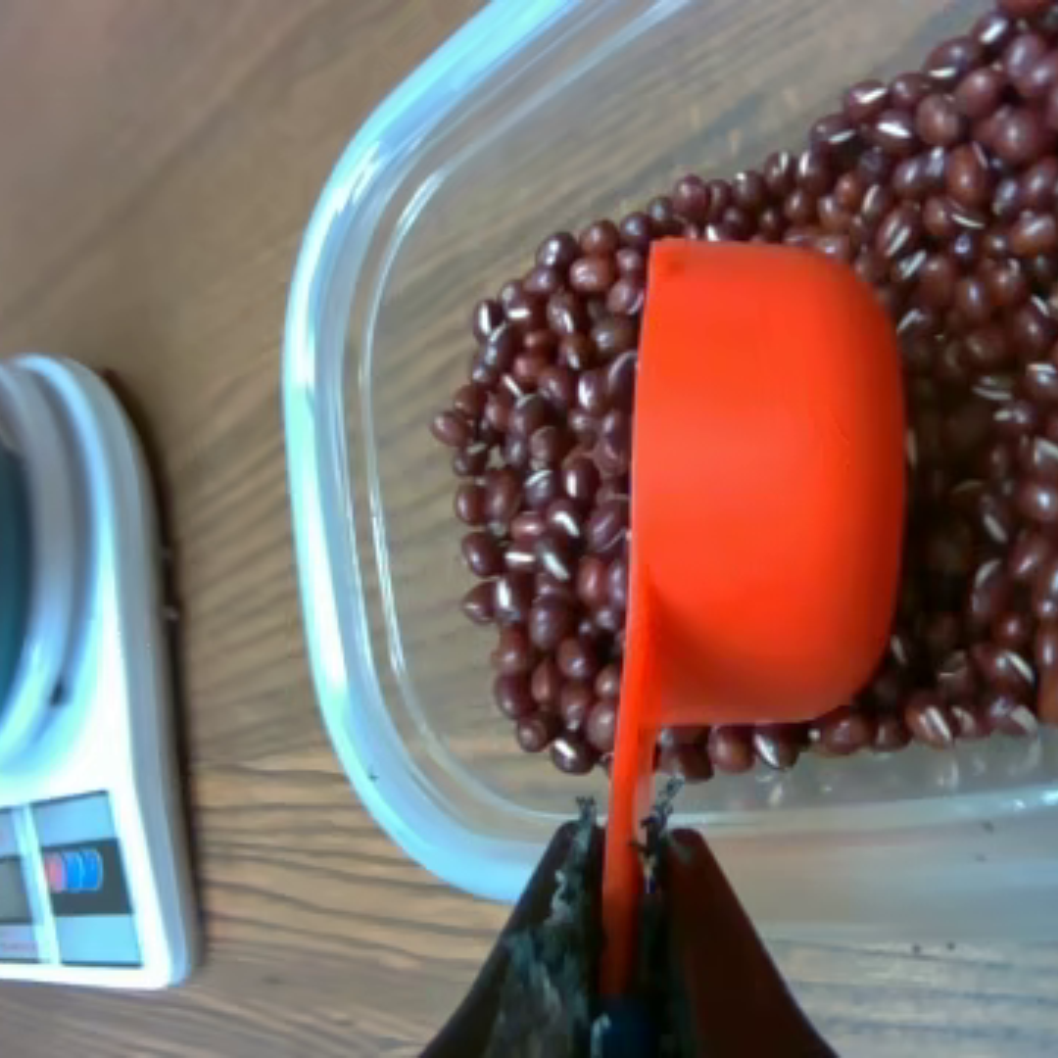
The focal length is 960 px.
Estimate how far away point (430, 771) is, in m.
0.237
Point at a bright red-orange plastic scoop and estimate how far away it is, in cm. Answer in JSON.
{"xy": [768, 383], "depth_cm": 10.0}
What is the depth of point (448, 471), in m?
0.239
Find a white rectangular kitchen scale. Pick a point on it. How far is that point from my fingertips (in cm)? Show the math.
Where the fingertips would meet: pixel (651, 874), depth ≈ 9.5 cm
White rectangular kitchen scale: pixel (57, 797), depth ≈ 31.5 cm
Ahead = object depth - fingertip depth = 31.5 - 9.5 = 22.0 cm
Right of the fingertips ≈ -19.8 cm
Down from the fingertips ≈ 5.7 cm
Total distance = √(ahead² + right² + down²) = √(22.0² + (-19.8)² + 5.7²) = 30.1 cm
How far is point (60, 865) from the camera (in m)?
0.318
